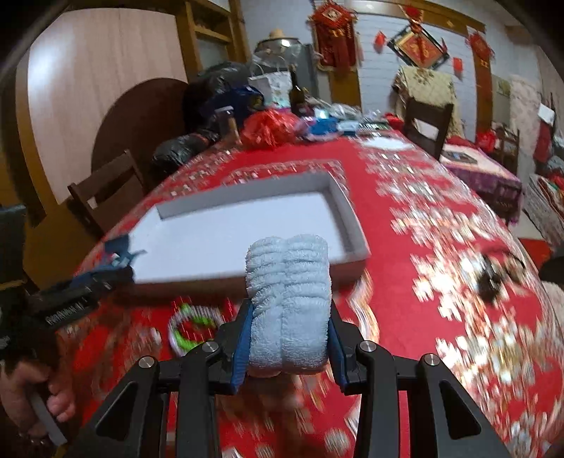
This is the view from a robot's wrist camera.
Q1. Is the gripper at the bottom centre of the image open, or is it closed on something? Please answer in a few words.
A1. Closed on a soft, ribbed object.

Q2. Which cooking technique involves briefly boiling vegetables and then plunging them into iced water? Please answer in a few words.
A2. Blanching, followed by shocking.

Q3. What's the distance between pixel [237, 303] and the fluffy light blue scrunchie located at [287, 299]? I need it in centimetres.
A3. 11.5 centimetres

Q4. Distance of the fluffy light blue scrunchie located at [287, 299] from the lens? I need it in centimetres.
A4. 10.5 centimetres

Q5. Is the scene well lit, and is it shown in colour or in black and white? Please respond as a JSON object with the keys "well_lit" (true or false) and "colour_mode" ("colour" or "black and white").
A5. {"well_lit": true, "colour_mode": "colour"}

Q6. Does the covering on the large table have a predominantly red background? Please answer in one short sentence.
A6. Yes, the table covering is predominantly red.

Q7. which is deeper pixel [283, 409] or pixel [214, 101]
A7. pixel [214, 101]

